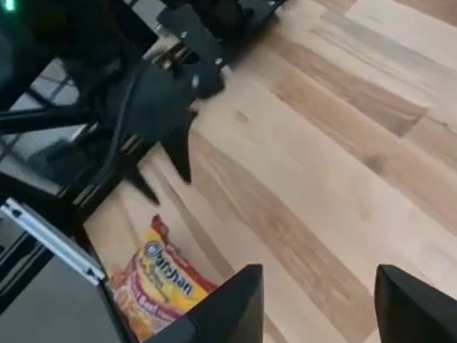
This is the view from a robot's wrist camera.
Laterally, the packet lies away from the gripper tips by 5.7 inches left.
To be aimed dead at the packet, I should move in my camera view down.
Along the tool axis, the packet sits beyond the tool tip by 11.0 inches.
